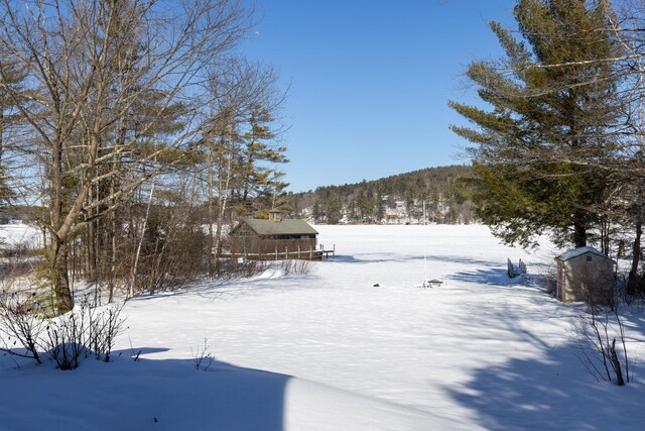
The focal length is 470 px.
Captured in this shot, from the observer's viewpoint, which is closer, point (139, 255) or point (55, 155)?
point (55, 155)

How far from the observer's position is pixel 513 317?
11.4 m

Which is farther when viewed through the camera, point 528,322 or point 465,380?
point 528,322

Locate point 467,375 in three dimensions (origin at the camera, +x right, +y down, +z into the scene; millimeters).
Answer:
(1962, 2174, 6375)

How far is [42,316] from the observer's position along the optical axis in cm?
993

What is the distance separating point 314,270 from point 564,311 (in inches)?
740

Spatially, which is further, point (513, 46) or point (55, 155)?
point (513, 46)

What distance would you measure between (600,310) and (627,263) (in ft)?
38.9

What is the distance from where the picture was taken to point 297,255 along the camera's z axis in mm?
38500

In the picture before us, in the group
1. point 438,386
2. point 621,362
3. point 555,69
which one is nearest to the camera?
point 438,386

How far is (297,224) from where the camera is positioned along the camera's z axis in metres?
41.8

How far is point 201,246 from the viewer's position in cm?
2117

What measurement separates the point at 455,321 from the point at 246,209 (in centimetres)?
3003

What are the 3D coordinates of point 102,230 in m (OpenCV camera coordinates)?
(-9.39, 0.64, 20.03)

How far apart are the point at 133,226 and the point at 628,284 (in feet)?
54.0

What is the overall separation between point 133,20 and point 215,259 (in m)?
14.0

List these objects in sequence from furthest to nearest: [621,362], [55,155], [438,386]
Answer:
1. [55,155]
2. [621,362]
3. [438,386]

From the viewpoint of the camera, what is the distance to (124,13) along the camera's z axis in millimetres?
10148

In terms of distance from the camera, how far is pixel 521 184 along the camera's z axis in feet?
52.4

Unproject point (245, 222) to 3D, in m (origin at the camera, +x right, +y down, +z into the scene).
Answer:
(-6.00, 0.55, 36.56)

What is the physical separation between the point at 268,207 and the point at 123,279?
3274 cm

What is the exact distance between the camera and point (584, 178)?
561 inches

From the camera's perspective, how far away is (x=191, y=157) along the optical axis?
43.8 ft
